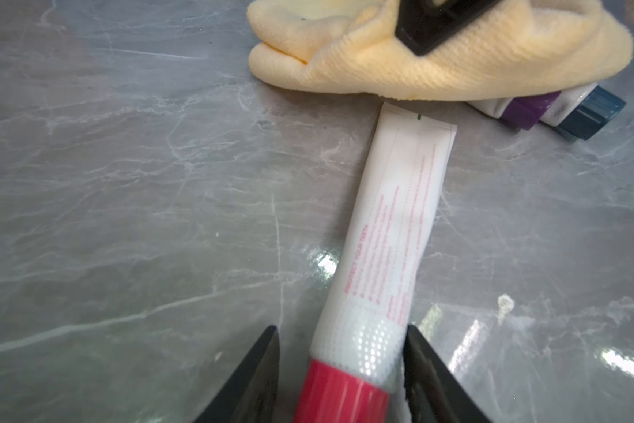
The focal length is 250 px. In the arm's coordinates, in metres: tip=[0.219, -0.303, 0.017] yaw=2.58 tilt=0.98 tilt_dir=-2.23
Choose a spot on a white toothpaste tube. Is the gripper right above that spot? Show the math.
White toothpaste tube: pixel (361, 329)
Spot straight below the gripper: (343, 338)
Error right in the image: about 0.004 m
Error up in the image: about 0.003 m
Image right, in the arm's axes = (cos(yaw), sin(yaw)) = (cos(2.58), sin(2.58)) = (-0.846, 0.533)
Image up, in the arm's axes = (-sin(yaw), cos(yaw)) = (-0.533, -0.846)
Move = error right * image right + error up * image up = 0.004 * (-0.846, 0.533) + 0.003 * (-0.533, -0.846) = (-0.005, 0.000) m
Goal = tip + move = (0.219, -0.303) + (-0.005, 0.000) = (0.214, -0.303) m
Distance to move = sqrt((-0.005)^2 + 0.000^2) = 0.005 m
Lined up (within 0.02 m)? 0.005 < 0.02, so yes
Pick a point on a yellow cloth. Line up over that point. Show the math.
Yellow cloth: pixel (546, 42)
Spot straight below the gripper: (343, 338)
Error right in the image: about 0.065 m
Error up in the image: about 0.086 m
Image right, in the arm's axes = (cos(yaw), sin(yaw)) = (cos(2.58), sin(2.58)) = (-0.846, 0.533)
Image up, in the arm's axes = (-sin(yaw), cos(yaw)) = (-0.533, -0.846)
Move = error right * image right + error up * image up = 0.065 * (-0.846, 0.533) + 0.086 * (-0.533, -0.846) = (-0.101, -0.038) m
Goal = tip + move = (0.219, -0.303) + (-0.101, -0.038) = (0.118, -0.341) m
Distance to move = sqrt((-0.101)^2 + (-0.038)^2) = 0.108 m
Lined up already (within 0.02 m)? 0.108 >= 0.02, so no
